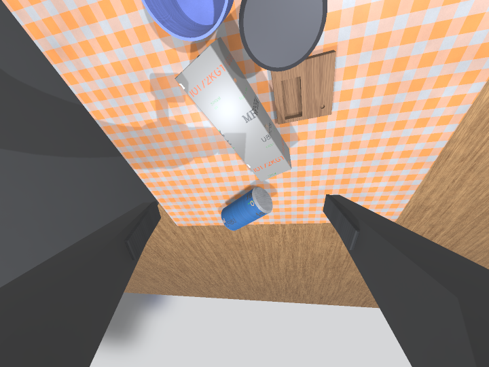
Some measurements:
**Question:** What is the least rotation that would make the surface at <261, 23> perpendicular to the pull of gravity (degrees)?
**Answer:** 0 degrees.

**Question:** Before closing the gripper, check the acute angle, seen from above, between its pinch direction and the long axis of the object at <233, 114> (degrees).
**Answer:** 56 degrees.

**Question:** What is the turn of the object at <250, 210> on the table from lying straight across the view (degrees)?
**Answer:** 48 degrees.

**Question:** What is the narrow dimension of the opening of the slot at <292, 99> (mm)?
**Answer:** 27 millimetres.

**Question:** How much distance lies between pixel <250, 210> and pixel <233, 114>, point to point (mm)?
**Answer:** 215 millimetres.

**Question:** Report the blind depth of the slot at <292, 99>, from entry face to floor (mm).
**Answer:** 11 millimetres.

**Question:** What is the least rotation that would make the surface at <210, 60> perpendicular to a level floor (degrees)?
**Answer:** 90 degrees.

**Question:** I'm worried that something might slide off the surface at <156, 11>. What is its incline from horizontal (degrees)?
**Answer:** 87 degrees.

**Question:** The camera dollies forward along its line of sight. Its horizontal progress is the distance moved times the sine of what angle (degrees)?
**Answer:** 45 degrees.

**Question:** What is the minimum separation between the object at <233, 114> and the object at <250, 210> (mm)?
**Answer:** 61 millimetres.

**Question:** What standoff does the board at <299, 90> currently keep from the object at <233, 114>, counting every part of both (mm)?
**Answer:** 8 millimetres.

